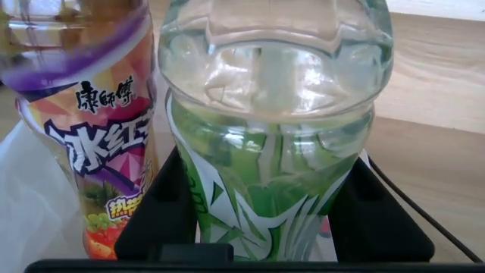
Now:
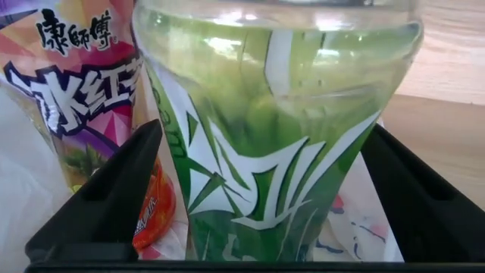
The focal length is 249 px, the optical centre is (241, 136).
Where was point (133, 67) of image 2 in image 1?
[148, 116]
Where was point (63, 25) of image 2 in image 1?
[96, 91]
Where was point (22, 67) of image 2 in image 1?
[59, 124]
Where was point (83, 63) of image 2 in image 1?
[109, 118]
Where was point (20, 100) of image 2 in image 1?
[50, 144]
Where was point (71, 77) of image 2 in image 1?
[98, 130]
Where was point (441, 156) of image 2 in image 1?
[423, 181]
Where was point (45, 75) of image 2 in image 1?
[78, 129]
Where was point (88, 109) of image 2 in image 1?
[108, 152]
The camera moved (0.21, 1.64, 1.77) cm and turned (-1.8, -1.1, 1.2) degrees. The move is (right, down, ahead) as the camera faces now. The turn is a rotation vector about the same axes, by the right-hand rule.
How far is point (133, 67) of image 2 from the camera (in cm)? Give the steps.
Match in image 1: (148, 116)
Lens distortion: small
With the camera's turn undone = (148, 116) rotated by (1.8, 1.1, -1.2) degrees = (153, 110)
Shift in y = 110 − 67 = 43 px
Pixels from centre = 110 − 136 = -26 px
Depth = (focal length × move down − pixels from centre × move ahead) ÷ shift = (249 × 1.64 − (-26) × 1.77) ÷ 43 = (408.36 − (-46.02)) ÷ 43 = 454.38 ÷ 43 = 10.6 cm
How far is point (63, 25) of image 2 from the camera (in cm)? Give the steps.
Match in image 1: (96, 91)
Lens distortion: small
With the camera's turn undone = (96, 91) rotated by (1.8, 1.1, -1.2) degrees = (101, 86)
Shift in y = 86 − 25 = 61 px
Pixels from centre = 86 − 136 = -50 px
Depth = (focal length × move down − pixels from centre × move ahead) ÷ shift = (249 × 1.64 − (-50) × 1.77) ÷ 61 = (408.36 − (-88.5)) ÷ 61 = 496.86 ÷ 61 = 8.1 cm
